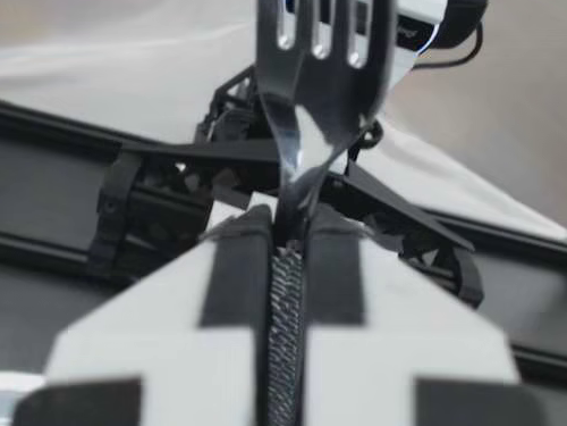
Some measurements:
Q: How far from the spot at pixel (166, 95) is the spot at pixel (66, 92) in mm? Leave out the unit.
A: 101
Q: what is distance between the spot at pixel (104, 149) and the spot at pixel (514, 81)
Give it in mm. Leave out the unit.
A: 431
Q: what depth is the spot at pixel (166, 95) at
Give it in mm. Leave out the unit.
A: 761
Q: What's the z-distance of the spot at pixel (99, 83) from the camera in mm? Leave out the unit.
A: 738
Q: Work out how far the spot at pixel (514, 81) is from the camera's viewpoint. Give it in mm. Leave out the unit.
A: 773
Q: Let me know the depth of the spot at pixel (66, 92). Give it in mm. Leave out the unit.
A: 721
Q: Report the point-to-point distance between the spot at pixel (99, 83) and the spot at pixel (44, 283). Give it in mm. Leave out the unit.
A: 250
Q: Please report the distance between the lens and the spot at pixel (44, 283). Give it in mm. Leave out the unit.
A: 573
